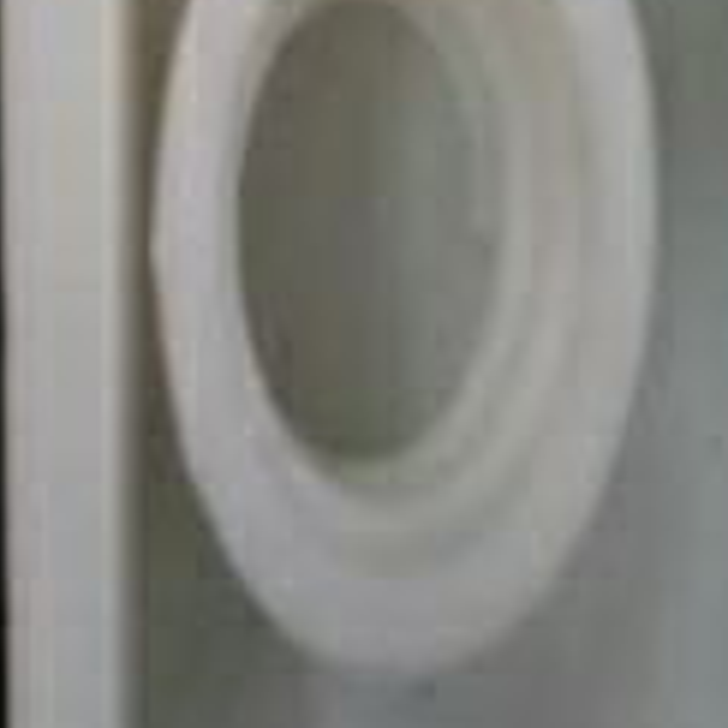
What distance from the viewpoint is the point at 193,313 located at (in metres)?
0.07

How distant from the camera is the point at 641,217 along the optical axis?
0.07 meters

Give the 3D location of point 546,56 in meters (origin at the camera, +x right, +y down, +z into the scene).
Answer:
(0.015, -0.014, 0.077)

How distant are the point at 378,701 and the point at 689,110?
4.5 cm

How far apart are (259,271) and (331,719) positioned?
26 mm

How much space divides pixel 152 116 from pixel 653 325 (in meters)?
0.05

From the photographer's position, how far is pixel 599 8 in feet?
0.24

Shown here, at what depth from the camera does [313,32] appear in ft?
0.29

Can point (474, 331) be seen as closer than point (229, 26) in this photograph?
No

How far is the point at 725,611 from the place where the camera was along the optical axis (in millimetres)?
99

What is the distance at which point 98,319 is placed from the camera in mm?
68

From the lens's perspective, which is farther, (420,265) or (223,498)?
(420,265)

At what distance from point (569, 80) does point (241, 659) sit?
0.142 feet

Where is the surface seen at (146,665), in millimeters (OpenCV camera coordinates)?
(-21, 16, 89)

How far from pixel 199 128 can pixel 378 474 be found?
29 mm

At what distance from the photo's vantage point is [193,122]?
7.1 cm

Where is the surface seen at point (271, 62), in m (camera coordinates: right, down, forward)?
(-0.009, -0.016, 0.088)

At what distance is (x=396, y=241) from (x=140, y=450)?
27mm

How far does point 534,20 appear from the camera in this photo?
77mm

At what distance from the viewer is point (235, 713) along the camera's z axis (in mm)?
91

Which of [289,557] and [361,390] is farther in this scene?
[361,390]
